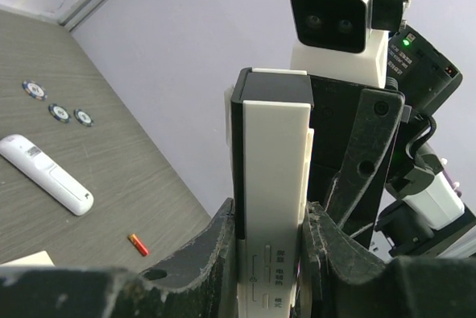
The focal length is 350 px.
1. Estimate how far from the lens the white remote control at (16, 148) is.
18.3 in
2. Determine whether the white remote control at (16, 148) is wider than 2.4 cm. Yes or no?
yes
